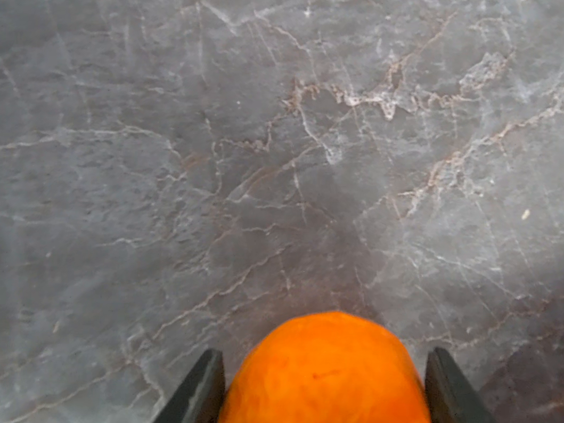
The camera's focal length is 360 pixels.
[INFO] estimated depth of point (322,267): 12.2 centimetres
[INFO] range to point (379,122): 12.2 centimetres
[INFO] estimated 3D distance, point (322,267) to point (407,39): 8.2 centimetres
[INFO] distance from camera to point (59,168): 11.5 centimetres
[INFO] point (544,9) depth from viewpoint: 12.5 centimetres
